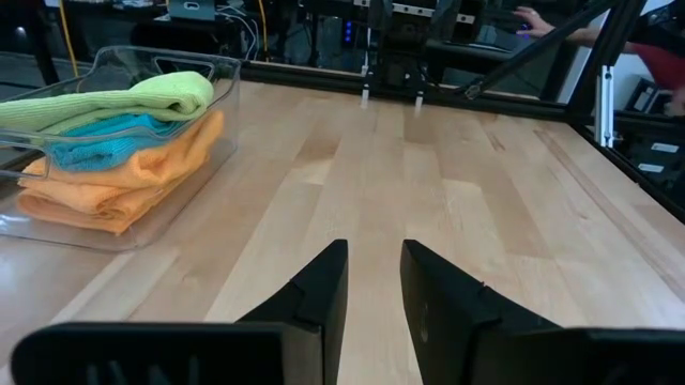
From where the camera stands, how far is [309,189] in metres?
0.384

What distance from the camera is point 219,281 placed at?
26.7 cm

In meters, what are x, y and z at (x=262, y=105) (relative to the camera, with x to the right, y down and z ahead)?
(-0.140, -0.154, 0.586)

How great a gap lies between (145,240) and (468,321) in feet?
0.997

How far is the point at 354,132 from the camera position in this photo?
20.62 inches

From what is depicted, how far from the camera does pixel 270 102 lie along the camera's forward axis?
599 millimetres

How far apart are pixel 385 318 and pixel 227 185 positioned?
224 mm

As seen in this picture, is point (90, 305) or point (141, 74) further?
point (141, 74)

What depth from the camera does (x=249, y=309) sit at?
9.78 inches

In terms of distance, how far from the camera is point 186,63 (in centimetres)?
44.5

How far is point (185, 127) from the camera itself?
31.2cm

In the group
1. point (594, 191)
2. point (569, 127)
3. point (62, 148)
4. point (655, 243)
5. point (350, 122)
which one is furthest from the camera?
point (569, 127)

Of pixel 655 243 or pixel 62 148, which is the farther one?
pixel 655 243

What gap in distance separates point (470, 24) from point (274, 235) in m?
0.411

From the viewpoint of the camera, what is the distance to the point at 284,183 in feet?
1.278

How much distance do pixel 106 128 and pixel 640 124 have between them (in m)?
0.851

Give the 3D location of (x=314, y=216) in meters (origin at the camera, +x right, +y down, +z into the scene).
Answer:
(-0.031, 0.020, 0.344)

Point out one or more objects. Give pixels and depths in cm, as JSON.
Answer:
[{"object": "lime green towel", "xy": [118, 98], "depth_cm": 27.1}]
